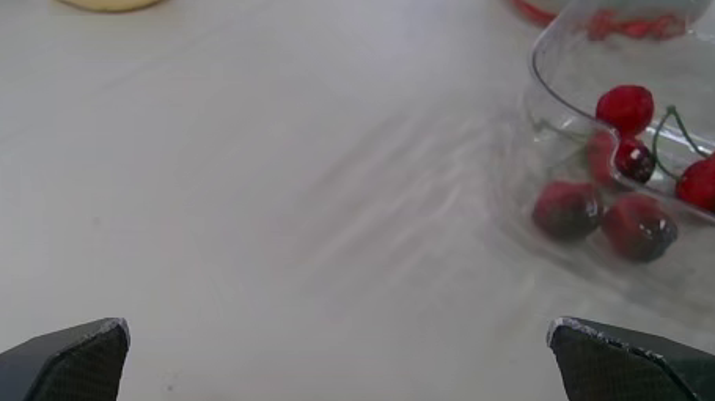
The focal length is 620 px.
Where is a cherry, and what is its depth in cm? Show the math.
Location: (640, 230)
Edges: (615, 205), (662, 253)
Apparent size = √((662 - 615)² + (253 - 205)²) = 67 px
Real size ≈ 3.1 cm
Depth = focal length × real size / apparent size = 620 × 3.1 / 67 = 28.7 cm
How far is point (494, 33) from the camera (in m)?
0.413
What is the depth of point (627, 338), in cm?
8.3
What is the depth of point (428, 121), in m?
0.341
